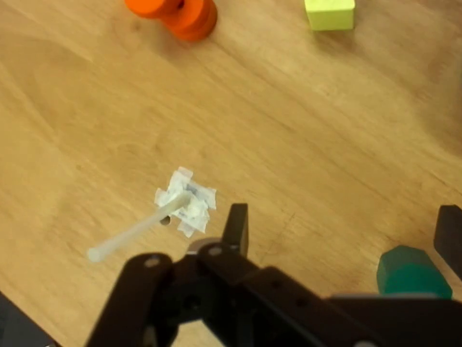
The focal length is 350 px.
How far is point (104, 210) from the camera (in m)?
0.288
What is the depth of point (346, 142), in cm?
24.3
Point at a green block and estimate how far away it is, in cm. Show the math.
Location: (337, 22)
Endpoints: (307, 15), (353, 15)
Span in pixels = 353 - 307 = 46 px
Real span ~ 2.8 cm
Depth = focal length * real span / span in pixels = 350 * 2.8 / 46 = 21.3 cm
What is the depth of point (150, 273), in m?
0.101
